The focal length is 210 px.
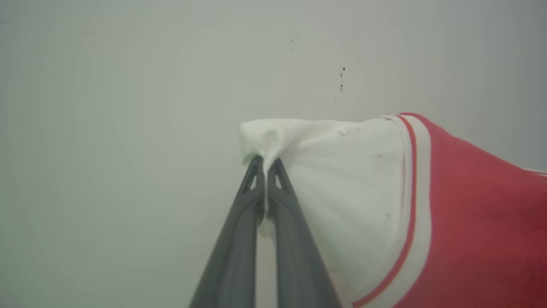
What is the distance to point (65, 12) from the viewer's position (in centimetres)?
31.1

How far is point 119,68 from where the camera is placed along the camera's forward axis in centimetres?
33.6

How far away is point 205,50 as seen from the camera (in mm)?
362

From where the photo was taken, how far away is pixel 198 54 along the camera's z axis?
36.2 cm

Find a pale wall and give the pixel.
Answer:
(128, 85)

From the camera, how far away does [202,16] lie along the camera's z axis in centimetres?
34.8
